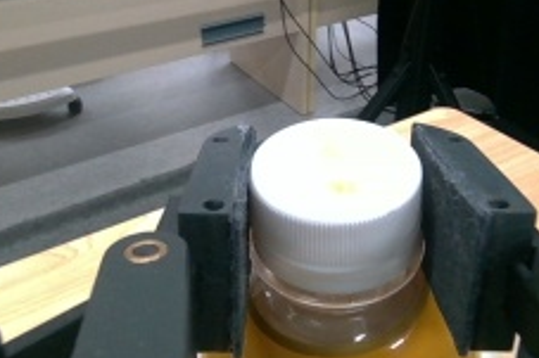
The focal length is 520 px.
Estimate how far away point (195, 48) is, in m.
1.543
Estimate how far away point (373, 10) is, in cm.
183.9
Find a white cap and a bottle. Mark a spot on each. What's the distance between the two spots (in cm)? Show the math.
White cap: pixel (335, 169), depth: about 9.0 cm
Bottle: pixel (350, 356), depth: about 8.4 cm
Gap across the image: about 3.1 cm
Depth gap = 9.0 - 8.4 = 0.6 cm
Straight-line distance = sqrt(gap across the image^2 + depth gap^2) = sqrt(3.1^2 + 0.6^2) = 3.2 cm
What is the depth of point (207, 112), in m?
1.917
